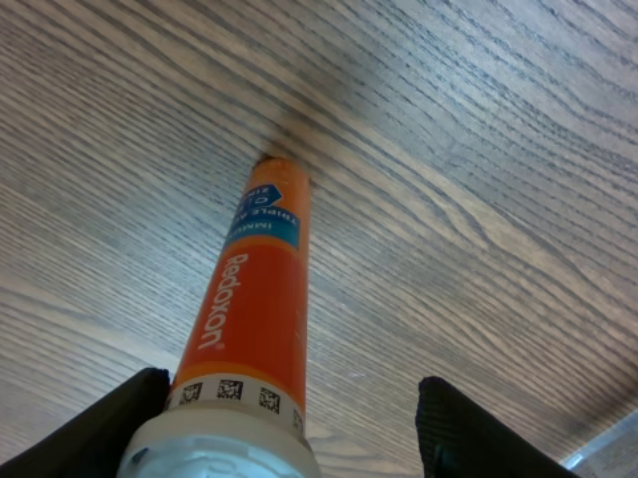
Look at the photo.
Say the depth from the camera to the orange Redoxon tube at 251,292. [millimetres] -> Approximately 102 millimetres.
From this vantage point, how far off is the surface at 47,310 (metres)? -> Roughly 0.220 metres from the viewpoint.
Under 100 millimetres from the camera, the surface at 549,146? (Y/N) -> N
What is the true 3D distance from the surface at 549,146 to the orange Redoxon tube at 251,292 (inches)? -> Close to 5.5 inches.
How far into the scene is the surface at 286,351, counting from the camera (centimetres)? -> About 9.1 centimetres from the camera.
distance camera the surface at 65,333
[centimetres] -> Approximately 22.7 centimetres.
